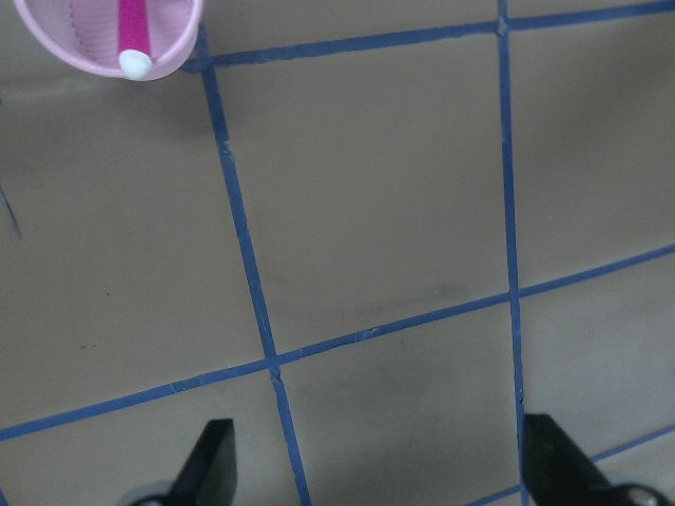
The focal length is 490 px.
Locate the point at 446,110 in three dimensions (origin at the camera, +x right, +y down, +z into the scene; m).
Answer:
(0.089, -0.119, 0.410)

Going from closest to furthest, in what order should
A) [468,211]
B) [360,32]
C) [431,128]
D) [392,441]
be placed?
1. [360,32]
2. [431,128]
3. [468,211]
4. [392,441]

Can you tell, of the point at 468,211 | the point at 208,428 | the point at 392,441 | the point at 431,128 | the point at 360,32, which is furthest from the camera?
the point at 392,441

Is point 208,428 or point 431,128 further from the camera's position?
point 431,128

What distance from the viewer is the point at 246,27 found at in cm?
35.4

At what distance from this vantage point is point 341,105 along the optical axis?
38.7cm

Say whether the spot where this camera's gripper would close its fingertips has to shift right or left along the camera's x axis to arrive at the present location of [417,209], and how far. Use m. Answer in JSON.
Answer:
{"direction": "right", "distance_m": 0.056}

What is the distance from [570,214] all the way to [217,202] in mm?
328

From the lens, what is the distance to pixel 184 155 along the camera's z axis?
366 mm

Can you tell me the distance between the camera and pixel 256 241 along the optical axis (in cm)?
39.8

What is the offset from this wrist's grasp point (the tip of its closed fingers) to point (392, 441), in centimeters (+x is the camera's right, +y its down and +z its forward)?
(4.1, 12.9, 32.7)

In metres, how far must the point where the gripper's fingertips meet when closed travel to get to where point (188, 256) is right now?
0.27

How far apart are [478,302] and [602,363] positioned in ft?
0.60

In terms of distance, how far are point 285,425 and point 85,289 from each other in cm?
20.9

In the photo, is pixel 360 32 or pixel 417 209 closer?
pixel 360 32

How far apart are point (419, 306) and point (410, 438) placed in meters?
0.14

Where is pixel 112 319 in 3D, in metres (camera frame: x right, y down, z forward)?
(-0.178, 0.053, 0.385)

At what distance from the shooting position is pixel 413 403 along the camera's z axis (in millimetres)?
482

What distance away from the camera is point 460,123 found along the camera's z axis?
1.366 feet

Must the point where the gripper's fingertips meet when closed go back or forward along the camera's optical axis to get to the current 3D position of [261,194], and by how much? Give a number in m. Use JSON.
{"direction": "forward", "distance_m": 0.229}

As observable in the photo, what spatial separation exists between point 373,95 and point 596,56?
0.21 m

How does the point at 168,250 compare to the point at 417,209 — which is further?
the point at 417,209

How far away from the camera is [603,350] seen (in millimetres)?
529

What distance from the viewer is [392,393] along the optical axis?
472mm

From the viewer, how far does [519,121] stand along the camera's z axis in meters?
0.43

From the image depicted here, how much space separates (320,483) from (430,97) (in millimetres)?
372

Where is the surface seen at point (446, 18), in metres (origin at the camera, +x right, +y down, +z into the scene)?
(0.085, -0.186, 0.389)
